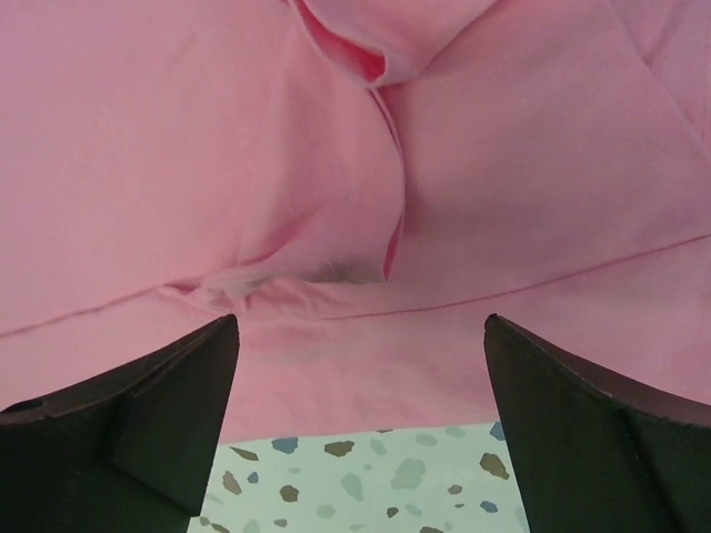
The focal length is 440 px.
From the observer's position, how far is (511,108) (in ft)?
0.494

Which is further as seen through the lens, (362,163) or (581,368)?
(362,163)

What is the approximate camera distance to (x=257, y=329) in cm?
21.7

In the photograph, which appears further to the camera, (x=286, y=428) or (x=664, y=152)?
(x=286, y=428)

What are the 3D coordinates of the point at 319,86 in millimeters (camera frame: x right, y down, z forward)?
(-17, -70, 162)

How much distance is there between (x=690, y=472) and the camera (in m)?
0.056

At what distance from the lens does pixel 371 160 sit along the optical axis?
16.9 cm

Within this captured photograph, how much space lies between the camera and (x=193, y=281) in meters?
0.213

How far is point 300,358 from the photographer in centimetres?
21.9

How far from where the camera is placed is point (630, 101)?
14.2cm

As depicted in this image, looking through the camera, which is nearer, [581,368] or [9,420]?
[9,420]

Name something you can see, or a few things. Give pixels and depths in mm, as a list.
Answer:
- wrinkle [391, 228]: 179 mm

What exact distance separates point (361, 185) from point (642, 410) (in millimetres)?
128

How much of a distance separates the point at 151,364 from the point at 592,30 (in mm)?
159

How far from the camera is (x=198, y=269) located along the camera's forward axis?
0.686 ft

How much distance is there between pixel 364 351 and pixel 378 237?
59 mm

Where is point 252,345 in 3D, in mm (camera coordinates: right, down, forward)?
(-57, 37, 222)

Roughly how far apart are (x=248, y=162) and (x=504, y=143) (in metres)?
0.101
